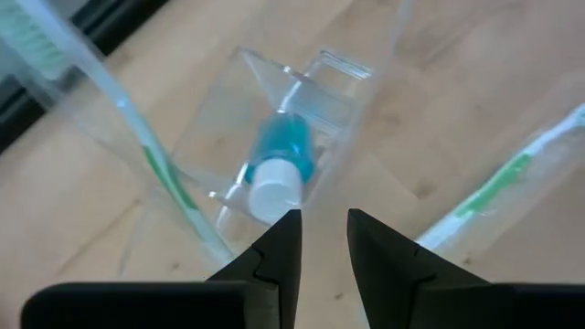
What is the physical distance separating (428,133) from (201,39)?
0.607 feet

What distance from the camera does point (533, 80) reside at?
0.631ft

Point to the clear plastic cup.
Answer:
[302, 100]

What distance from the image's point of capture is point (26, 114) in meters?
0.24

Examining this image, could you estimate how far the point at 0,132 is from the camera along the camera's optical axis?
0.24 metres

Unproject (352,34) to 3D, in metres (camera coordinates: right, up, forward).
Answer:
(0.042, 0.097, 0.215)

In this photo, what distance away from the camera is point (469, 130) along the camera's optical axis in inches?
7.63

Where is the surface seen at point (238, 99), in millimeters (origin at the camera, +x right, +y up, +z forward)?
(-42, 51, 222)

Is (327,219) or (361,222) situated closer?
(361,222)

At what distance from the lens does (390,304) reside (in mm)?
68

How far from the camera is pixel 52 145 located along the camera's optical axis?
0.24 m

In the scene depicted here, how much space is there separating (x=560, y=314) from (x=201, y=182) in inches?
8.14

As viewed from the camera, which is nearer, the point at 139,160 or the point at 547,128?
the point at 547,128

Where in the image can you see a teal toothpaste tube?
[278,160]

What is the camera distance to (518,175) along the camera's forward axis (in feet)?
0.61

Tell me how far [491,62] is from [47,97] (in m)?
0.34

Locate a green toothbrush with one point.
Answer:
[154,164]

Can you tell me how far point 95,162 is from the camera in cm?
23.2

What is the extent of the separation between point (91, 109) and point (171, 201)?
0.353ft

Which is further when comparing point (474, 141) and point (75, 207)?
point (75, 207)
